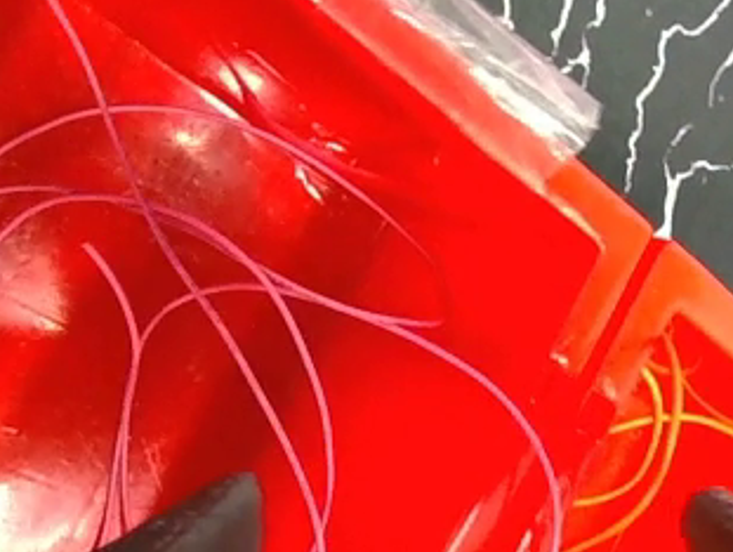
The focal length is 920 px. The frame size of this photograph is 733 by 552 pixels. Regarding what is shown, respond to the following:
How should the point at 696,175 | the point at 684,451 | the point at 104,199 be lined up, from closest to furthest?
1. the point at 104,199
2. the point at 684,451
3. the point at 696,175

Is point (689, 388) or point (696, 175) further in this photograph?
point (696, 175)

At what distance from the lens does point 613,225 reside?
6.17 inches

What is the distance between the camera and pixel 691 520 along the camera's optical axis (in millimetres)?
138

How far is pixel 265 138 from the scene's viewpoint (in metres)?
0.203

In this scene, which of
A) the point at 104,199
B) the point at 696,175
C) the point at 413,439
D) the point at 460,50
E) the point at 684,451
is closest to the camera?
the point at 460,50

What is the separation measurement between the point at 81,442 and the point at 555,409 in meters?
0.100

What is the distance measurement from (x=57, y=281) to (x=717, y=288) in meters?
0.128

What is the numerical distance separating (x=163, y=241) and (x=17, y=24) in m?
0.047

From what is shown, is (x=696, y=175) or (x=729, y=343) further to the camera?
(x=696, y=175)

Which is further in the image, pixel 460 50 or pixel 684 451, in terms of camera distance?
pixel 684 451

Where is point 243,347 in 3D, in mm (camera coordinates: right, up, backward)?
(-26, -16, -206)

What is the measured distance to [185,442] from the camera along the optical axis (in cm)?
20.3

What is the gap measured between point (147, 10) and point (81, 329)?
2.50 inches

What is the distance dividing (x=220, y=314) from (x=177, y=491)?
4.0 cm

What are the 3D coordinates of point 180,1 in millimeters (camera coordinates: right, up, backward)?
(-29, 43, -156)

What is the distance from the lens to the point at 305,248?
0.689 feet

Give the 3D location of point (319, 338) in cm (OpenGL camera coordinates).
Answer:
(-1.0, -1.4, -20.3)

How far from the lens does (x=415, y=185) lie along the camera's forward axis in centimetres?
17.8

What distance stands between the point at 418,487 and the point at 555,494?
24 mm

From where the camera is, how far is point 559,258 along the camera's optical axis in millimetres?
162

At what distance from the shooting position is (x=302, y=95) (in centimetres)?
16.7

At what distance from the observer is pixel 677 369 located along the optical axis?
0.203 meters
